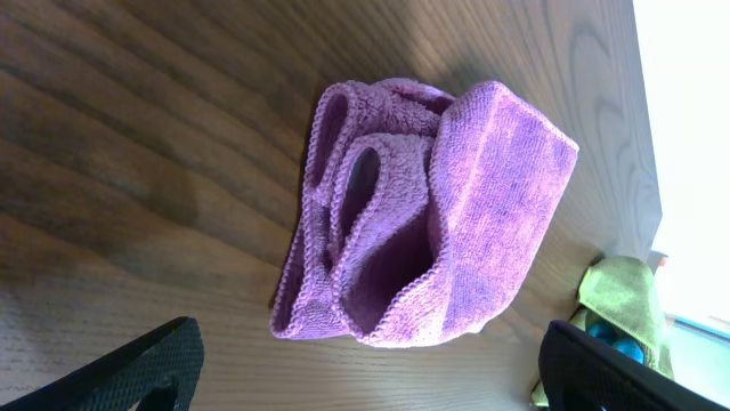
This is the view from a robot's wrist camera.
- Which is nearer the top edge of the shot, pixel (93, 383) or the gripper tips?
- The gripper tips are nearer the top of the shot than pixel (93, 383).
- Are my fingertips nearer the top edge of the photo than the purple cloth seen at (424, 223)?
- No.
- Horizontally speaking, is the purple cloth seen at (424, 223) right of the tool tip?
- yes
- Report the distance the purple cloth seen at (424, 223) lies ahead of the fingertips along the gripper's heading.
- Still 5.6 cm.
